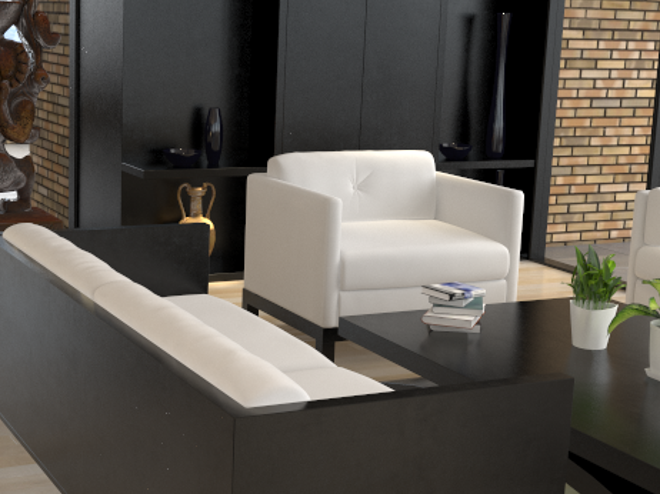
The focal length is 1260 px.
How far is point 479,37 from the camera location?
7.96m

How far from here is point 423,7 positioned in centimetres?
732

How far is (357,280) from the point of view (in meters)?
5.32

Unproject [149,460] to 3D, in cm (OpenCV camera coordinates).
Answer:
(-41, 48, 280)

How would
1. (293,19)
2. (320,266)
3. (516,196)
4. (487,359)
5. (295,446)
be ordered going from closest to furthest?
(295,446)
(487,359)
(320,266)
(516,196)
(293,19)

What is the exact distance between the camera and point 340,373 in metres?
3.54

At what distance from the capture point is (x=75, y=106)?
7.61 metres

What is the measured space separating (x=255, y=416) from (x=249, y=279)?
3538 mm

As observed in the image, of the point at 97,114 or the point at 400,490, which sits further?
the point at 97,114

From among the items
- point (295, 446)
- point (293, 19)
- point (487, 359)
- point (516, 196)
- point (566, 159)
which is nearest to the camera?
point (295, 446)

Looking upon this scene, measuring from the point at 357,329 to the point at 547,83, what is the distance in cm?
355

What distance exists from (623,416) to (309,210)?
6.33 ft

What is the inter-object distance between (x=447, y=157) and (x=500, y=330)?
3133 millimetres

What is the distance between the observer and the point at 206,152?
7075 millimetres

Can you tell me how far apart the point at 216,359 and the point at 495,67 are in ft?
18.8

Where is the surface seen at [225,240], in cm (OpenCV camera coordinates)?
(-62, -4, 737)

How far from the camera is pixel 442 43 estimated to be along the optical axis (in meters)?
7.43

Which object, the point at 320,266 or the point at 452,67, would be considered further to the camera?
the point at 452,67

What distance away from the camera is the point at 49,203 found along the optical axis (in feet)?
25.3

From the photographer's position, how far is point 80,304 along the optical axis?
3.20 meters

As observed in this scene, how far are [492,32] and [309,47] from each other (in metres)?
1.51

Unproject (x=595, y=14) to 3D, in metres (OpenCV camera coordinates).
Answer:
(1.53, -1.34, 7.46)

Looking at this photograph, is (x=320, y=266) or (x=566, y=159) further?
(x=566, y=159)
